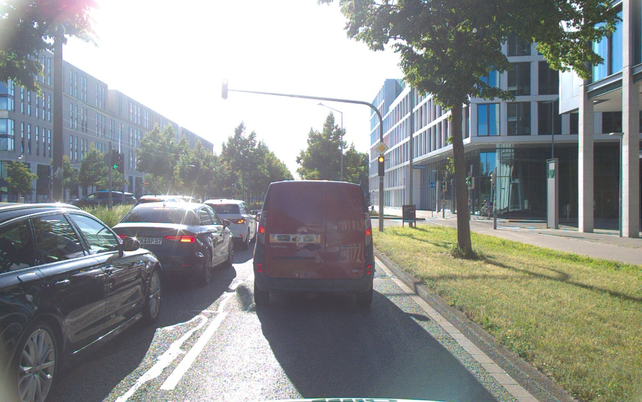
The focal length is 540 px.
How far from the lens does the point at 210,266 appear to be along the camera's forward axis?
9.74 m

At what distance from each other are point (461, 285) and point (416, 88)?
22.7ft

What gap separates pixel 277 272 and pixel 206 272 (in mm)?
2275

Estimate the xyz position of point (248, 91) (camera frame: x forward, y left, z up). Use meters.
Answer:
(23.47, 3.39, 4.37)

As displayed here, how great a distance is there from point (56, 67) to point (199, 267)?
41.5ft

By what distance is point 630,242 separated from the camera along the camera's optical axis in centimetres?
2108

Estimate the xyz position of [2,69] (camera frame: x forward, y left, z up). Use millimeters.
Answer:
(14471, 8691, 3268)

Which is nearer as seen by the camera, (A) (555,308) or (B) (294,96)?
(A) (555,308)

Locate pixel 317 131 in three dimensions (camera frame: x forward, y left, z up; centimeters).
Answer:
(6997, 115, 820)

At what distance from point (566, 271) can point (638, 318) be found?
14.2 ft

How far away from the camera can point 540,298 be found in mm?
7858

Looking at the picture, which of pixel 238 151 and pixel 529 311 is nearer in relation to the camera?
pixel 529 311

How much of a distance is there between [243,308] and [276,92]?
56.0 feet

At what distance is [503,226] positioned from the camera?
3316cm

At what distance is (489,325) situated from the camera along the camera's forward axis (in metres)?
6.20

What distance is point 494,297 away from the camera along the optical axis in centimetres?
773

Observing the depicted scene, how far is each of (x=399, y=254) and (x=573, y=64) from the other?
231 inches

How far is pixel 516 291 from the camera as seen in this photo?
8.39m

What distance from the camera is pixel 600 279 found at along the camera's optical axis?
10051 millimetres

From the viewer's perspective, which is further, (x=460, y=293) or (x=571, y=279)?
(x=571, y=279)

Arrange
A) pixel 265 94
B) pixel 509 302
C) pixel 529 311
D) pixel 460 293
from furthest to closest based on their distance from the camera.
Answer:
pixel 265 94
pixel 460 293
pixel 509 302
pixel 529 311

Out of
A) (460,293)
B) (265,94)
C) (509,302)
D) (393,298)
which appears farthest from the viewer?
(265,94)

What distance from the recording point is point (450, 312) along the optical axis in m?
7.27
